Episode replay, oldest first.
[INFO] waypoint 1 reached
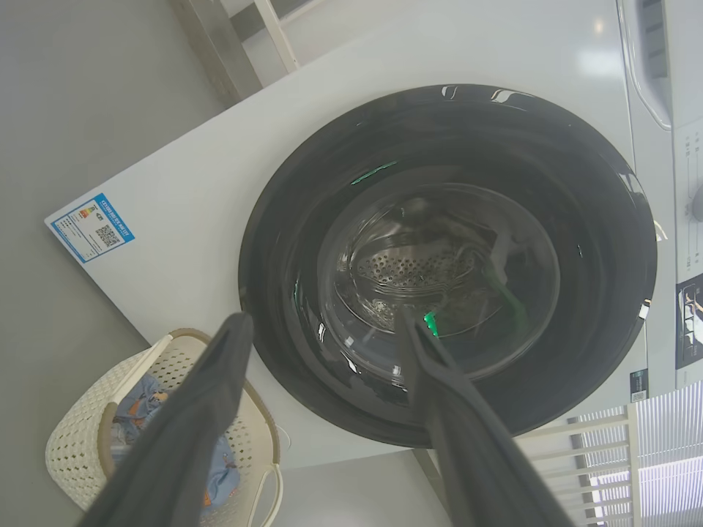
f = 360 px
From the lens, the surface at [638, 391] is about 530 mm away.
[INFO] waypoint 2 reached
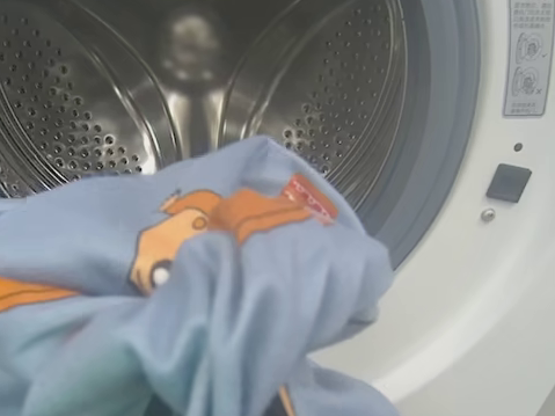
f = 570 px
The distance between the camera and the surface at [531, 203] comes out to 378 mm.
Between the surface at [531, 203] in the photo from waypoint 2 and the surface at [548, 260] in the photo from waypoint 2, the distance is 39 mm.
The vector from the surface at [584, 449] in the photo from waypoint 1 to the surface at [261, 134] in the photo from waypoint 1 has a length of 2297 mm.
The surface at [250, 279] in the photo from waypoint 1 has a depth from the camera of 440 mm.
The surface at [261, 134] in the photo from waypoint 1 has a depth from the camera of 391 mm.
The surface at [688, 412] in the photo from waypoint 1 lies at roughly 1867 mm from the camera.
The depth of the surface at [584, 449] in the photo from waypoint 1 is 1872 mm.
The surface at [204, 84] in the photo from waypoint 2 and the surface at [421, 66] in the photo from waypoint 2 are 363 mm apart.
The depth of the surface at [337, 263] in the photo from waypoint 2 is 91 mm.
